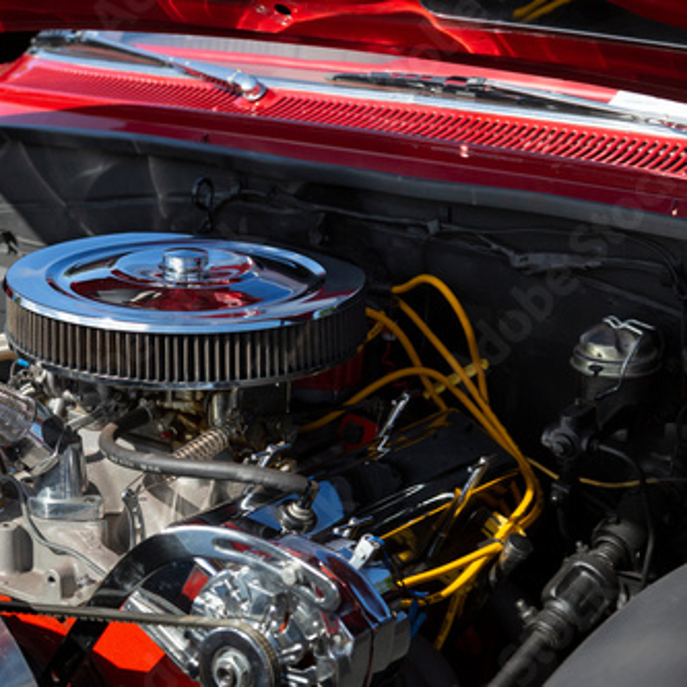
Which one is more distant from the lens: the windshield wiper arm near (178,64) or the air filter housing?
the windshield wiper arm

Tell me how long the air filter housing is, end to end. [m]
0.35 m

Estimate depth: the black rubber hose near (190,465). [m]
1.60 m

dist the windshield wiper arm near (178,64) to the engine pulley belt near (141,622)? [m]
0.97 m

